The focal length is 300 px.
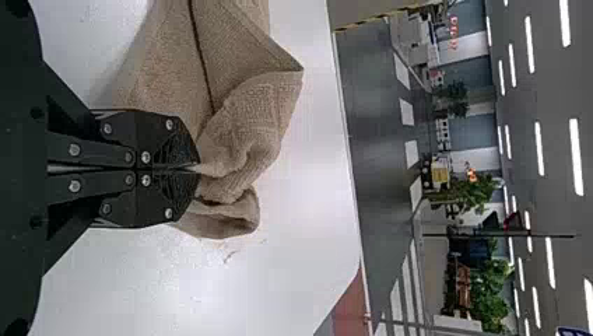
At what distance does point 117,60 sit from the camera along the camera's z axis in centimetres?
18.8

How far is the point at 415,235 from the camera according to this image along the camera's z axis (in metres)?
6.13

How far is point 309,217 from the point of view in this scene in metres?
0.39

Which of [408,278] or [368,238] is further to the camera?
[408,278]

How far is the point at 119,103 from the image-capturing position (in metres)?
0.19

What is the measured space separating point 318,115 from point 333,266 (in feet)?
0.71

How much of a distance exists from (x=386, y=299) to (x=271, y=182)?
4.03 m

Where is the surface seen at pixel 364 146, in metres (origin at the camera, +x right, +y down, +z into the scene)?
(0.764, -0.247, 3.675)

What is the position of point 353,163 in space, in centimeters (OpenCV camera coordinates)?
(55.8, -3.9, 326.3)

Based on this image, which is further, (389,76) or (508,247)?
(508,247)

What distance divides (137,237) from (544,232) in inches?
371.52

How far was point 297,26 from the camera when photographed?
41.2cm

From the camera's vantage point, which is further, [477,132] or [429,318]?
[477,132]

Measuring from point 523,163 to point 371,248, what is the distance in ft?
25.76

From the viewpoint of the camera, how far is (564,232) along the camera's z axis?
19.117 feet

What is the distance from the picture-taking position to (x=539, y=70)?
6489mm

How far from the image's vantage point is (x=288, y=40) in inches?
15.26

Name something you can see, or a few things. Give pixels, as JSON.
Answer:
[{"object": "towel", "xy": [245, 119]}]
